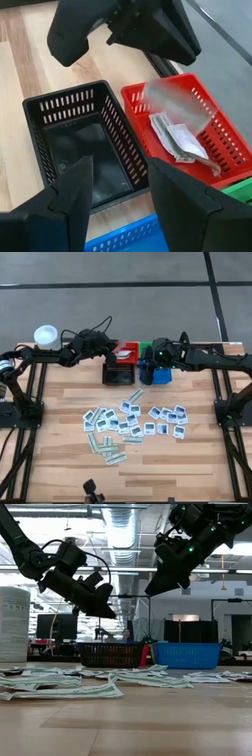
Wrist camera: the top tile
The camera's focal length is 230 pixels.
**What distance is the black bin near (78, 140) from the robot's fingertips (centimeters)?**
20.9 cm.

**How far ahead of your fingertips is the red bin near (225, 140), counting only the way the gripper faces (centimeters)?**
16.5 cm.

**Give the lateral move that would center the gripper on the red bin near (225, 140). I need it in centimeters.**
14.8 cm right.

